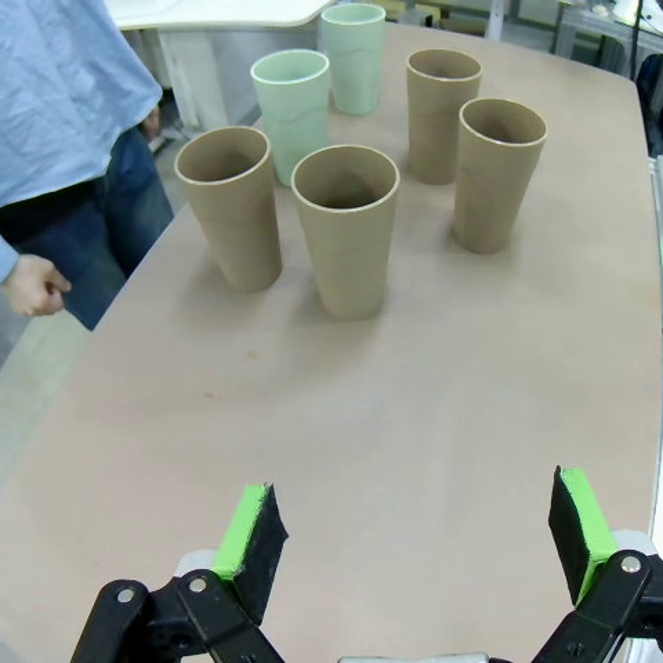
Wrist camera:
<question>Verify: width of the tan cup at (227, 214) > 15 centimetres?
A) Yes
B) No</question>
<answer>B</answer>
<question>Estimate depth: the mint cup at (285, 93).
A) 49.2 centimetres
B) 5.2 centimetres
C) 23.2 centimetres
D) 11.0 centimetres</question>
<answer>A</answer>
